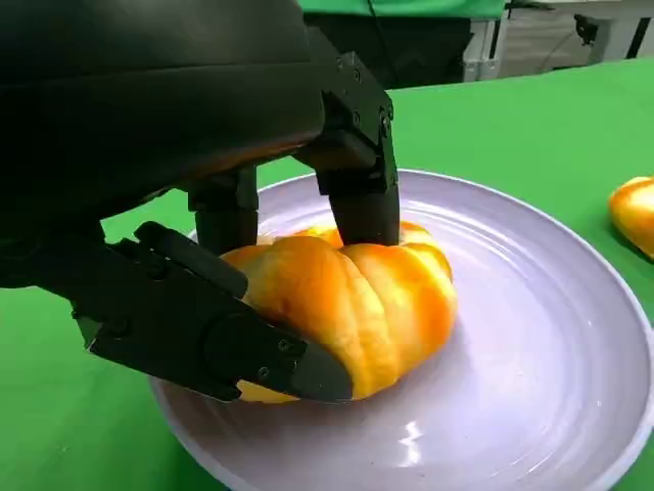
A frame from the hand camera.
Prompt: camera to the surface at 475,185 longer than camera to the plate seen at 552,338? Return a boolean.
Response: True

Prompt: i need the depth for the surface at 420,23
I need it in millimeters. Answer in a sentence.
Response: The surface at 420,23 lies at roughly 718 millimeters from the camera.

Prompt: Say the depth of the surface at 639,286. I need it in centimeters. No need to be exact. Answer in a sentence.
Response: In this image, the depth of the surface at 639,286 is roughly 19 centimeters.

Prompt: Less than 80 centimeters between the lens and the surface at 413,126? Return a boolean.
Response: True

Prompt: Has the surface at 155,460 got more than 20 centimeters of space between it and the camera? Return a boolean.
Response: False

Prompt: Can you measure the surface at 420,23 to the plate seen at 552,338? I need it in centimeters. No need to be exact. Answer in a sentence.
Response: The plate seen at 552,338 lies at a distance from the surface at 420,23 of about 71 centimeters.

